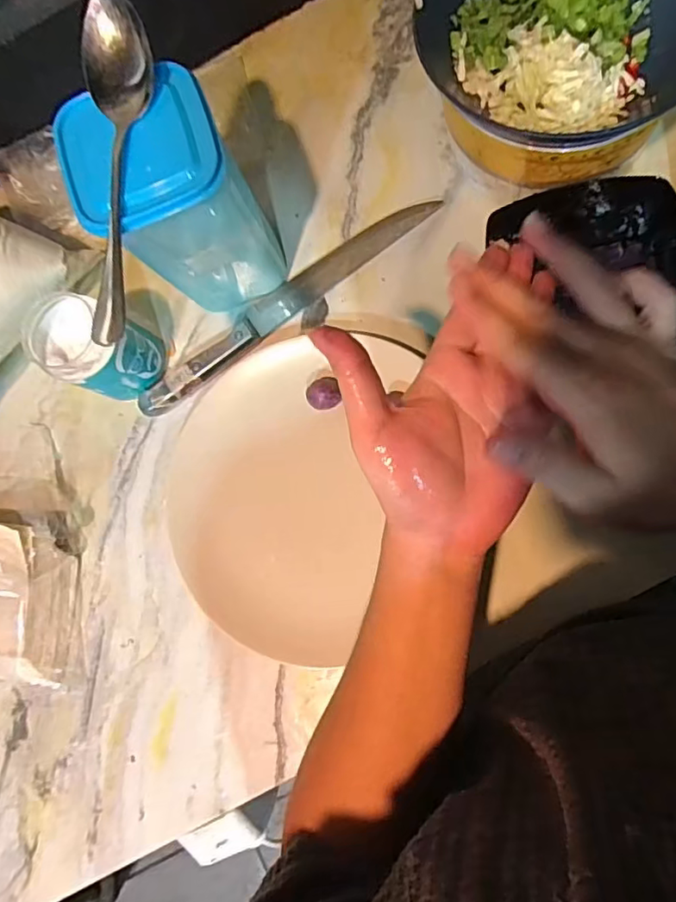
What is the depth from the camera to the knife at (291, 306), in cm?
46.2
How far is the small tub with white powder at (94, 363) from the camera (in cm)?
44.1
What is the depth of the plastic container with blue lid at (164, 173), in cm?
40.6
